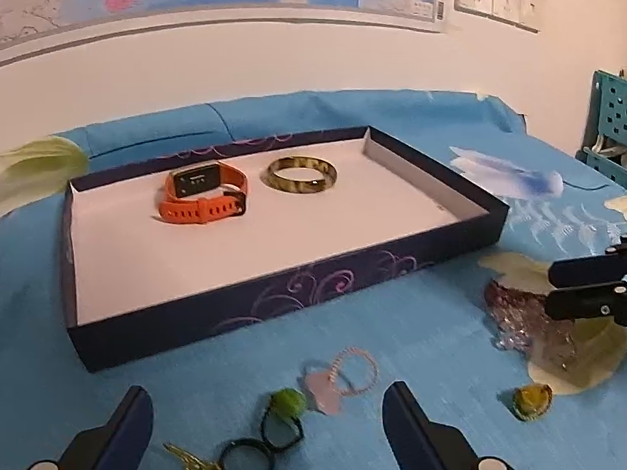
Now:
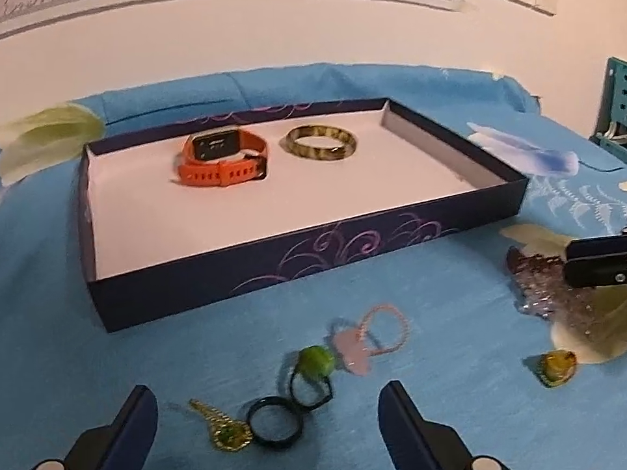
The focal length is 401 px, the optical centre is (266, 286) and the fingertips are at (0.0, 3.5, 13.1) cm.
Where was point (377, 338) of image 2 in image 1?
[349, 378]
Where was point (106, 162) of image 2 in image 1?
[89, 199]
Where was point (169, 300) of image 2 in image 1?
[147, 341]
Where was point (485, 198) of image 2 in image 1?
[464, 230]
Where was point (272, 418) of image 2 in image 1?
[244, 459]
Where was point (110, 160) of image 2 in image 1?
[93, 196]
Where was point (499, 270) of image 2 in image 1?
[475, 304]
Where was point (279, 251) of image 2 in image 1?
[253, 292]
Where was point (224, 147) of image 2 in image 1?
[205, 183]
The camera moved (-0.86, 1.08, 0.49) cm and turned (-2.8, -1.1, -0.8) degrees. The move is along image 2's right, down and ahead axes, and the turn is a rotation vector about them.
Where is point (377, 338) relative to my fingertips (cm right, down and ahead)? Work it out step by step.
Match in image 1: (349, 378)
Lens distortion: small
Without the rotation = (349, 378) rotated by (2.8, 1.1, 0.8) degrees = (355, 359)
Shift in x = 355 - 377 = -22 px
Pixels from centre = 355 - 266 = 89 px
Depth = (focal length * move right - pixels from centre * move ahead) / shift = (401 * (-0.86) - 89 * 0.49) / (-22) = (-344.86 - 43.61) / (-22) = -388.47 / (-22) = 17.7 cm
Right of the camera: about 5.1 cm
Down from the camera: about 2.4 cm
Offset = (right, down, depth) - fingertips = (5.1, 2.4, 17.7) - (0.0, 3.5, 13.1) = (5.1, -1.1, 4.6) cm
Between the fingers? no
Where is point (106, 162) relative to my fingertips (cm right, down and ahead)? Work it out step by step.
Match in image 1: (89, 199)
Lens distortion: too large to triangulate
Depth: about 29.9 cm
Right of the camera: about -13.0 cm
Down from the camera: about -10.1 cm
Offset = (right, down, depth) - fingertips = (-13.0, -10.1, 29.9) - (0.0, 3.5, 13.1) = (-13.0, -13.6, 16.8) cm
Between the fingers? no
